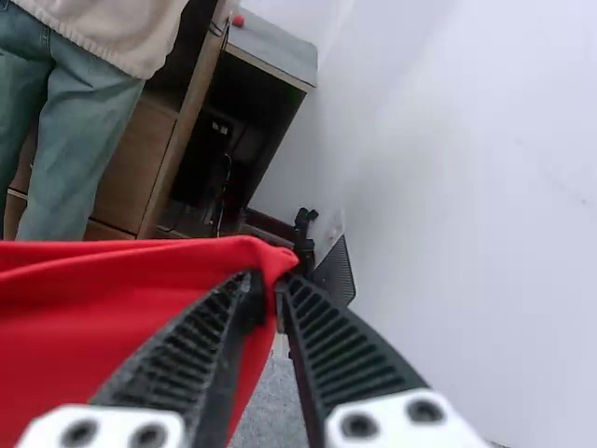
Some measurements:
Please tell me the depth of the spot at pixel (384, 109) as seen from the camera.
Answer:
About 144.7 cm.
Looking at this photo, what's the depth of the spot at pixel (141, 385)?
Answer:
I'd say 8.4 cm.
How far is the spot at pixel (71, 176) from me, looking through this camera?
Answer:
It's about 91.7 cm away.
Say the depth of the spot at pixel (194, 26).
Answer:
It's roughly 99.4 cm from the lens.
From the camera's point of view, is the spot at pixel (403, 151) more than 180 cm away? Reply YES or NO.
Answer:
NO.
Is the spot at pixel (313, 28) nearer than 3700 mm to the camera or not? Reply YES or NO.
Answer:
YES.
